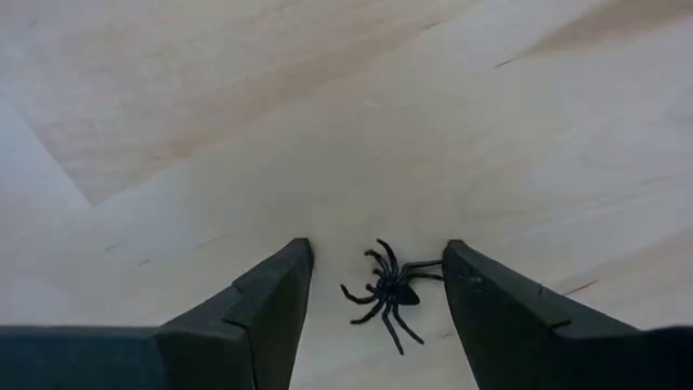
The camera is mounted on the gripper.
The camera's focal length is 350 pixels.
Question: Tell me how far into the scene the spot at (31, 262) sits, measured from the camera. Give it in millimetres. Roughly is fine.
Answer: 102 millimetres

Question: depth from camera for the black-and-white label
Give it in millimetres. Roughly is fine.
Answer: black-and-white label not visible

